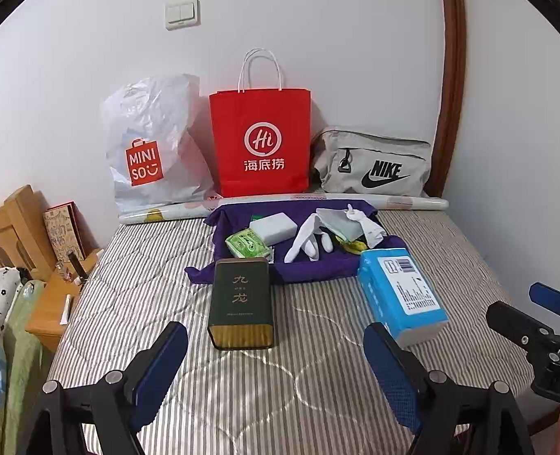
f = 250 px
1. I need to know: is the white rectangular pack at (274, 227) nearer the camera than the spot at (273, 390) is? Reply YES or NO.
NO
2. Quick one: depth of the grey nike bag at (374, 163)? I need it in meters. Answer in a sentence.
The camera is 0.596 meters from the grey nike bag at (374, 163).
3. What depth does the camera see the striped mattress at (321, 403) at? I need it in meters. Tell me briefly.
0.245 meters from the camera.
4. The grey folded cloth at (339, 223) vs the dark green tin at (241, 302): is the first one farther from the camera? Reply YES or NO.
YES
5. How far off is the purple cloth tray at (313, 270) from whoever took this picture? I need it in meters. Tell me briefly.
About 0.397 meters.
6. Along the viewing direction, how far away is the red haidilao paper bag at (262, 141)? I need it in meters. Answer in a sentence.
It's roughly 0.566 meters from the lens.
7. What's the distance to the green wet-wipe pack at (248, 244) from the camera position? I need it in meters. Answer in a sentence.
I'd estimate 0.430 meters.
